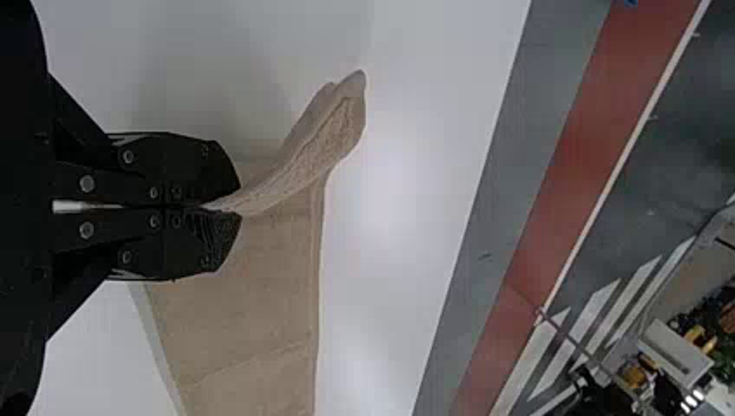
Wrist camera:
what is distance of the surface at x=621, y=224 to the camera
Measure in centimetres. It's roughly 317.2 centimetres from the lens.
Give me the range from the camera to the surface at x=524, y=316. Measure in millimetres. I'd say 3189 millimetres.
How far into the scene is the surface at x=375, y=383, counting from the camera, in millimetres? It's roughly 649 millimetres from the lens.
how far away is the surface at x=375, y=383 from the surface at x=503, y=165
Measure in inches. Around 59.7 inches, point to point.
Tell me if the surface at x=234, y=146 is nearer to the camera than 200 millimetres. no
